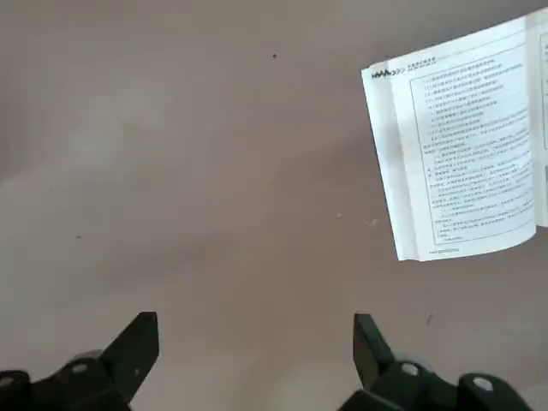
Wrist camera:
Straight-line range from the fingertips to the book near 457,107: 30.2 cm.
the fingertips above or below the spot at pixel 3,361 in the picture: Above.
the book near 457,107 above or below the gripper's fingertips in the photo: Above.
